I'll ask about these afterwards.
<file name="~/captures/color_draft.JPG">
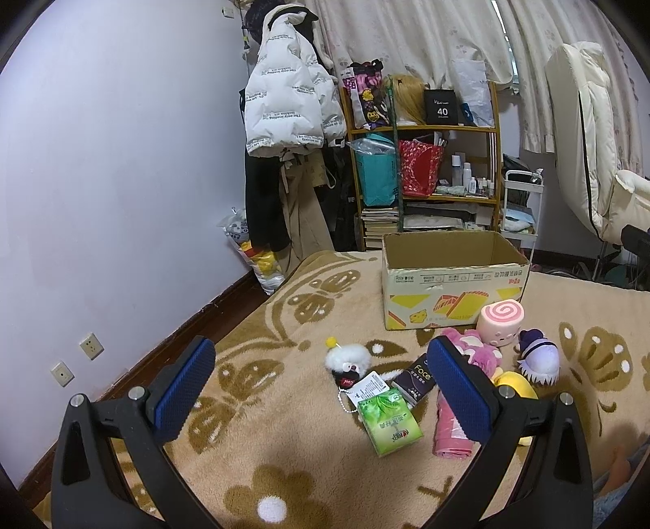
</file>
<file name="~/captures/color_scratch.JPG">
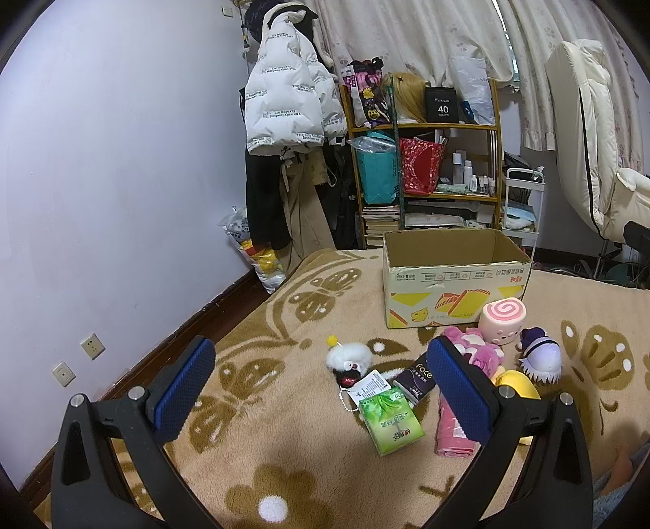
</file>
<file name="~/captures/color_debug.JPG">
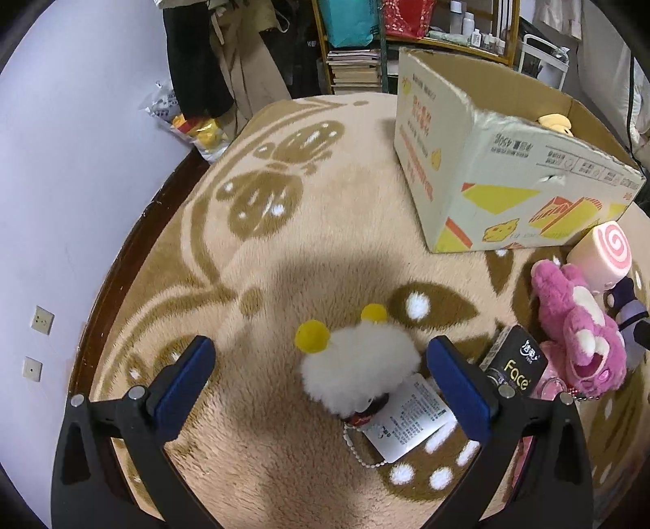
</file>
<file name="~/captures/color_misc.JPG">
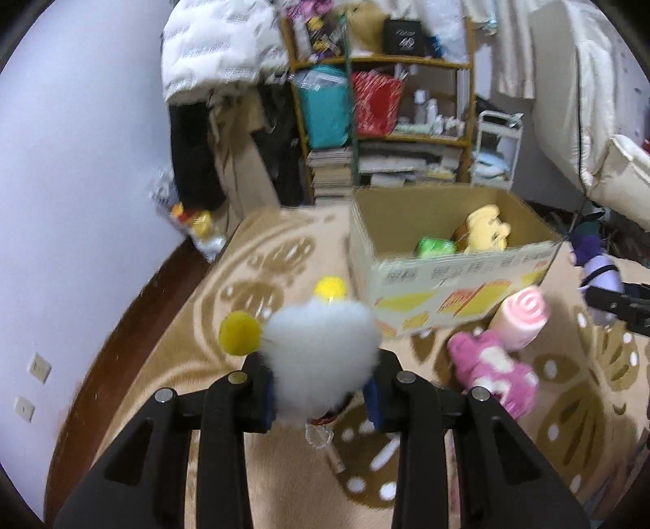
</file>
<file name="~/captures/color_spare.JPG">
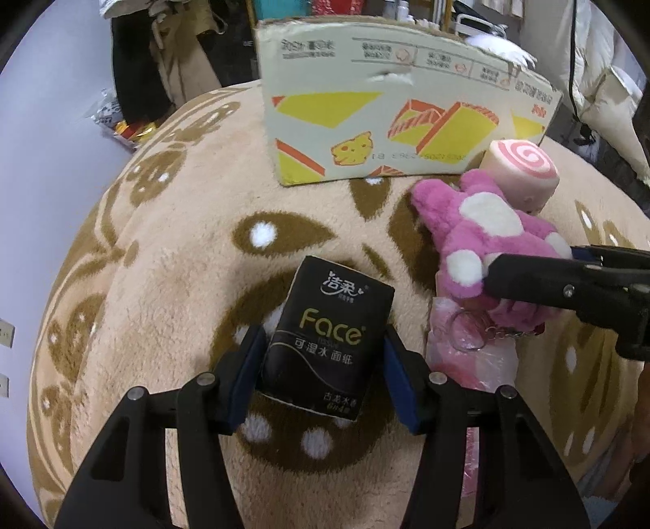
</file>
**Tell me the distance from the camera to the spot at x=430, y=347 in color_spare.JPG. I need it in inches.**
4.9 inches

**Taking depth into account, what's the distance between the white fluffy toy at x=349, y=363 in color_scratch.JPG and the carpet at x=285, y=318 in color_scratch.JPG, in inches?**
8.0 inches

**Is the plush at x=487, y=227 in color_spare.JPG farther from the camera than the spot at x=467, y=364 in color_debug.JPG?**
Yep

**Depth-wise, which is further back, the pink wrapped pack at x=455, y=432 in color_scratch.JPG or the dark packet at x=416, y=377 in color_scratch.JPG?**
The dark packet

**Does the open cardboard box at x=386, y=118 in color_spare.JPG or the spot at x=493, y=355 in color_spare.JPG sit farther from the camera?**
The open cardboard box at x=386, y=118 in color_spare.JPG

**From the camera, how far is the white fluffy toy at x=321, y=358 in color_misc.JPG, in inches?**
3.2 inches

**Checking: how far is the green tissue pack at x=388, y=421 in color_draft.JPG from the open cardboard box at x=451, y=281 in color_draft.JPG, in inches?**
8.2 inches

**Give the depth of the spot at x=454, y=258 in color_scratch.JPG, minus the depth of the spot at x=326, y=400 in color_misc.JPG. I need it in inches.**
14.6 inches

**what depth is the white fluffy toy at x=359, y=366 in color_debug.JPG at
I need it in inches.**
4.3 inches

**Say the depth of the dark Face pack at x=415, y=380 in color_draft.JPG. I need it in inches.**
11.1 inches

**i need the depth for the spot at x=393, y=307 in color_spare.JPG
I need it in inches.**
5.5 inches

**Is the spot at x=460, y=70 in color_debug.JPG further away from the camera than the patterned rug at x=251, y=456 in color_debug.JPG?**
Yep

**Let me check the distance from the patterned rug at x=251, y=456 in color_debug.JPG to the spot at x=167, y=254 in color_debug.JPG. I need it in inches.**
8.3 inches

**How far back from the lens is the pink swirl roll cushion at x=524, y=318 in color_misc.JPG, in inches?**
7.8 inches

